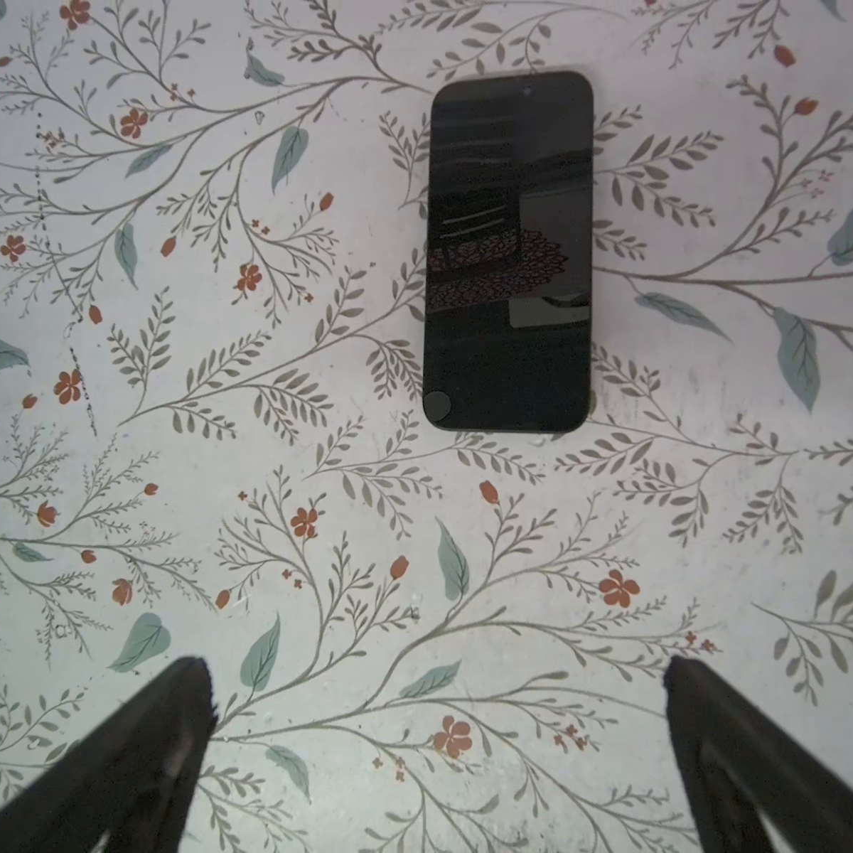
The z-distance from the camera to the black phone is 0.21 meters.
Measured end to end, the black phone is approximately 0.15 meters.
The physical width of the black phone comes out to 0.07 meters.
